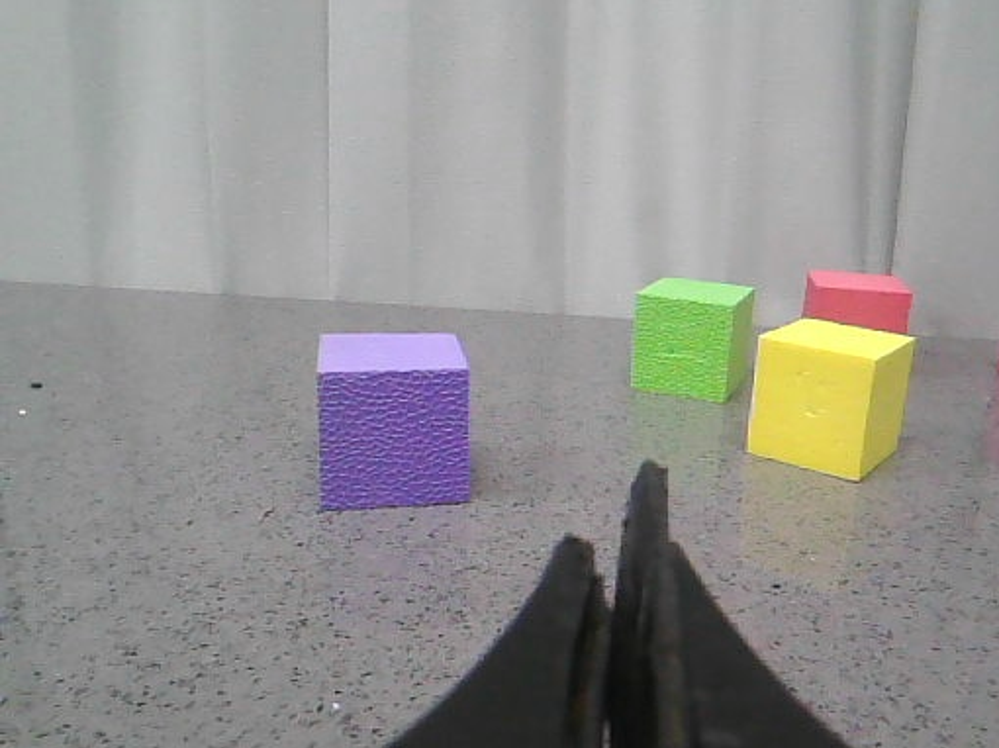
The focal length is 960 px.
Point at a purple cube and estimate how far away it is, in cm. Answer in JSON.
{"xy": [394, 390], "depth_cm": 38.8}
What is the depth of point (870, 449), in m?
0.47
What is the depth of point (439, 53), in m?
0.71
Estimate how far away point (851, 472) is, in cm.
46.1
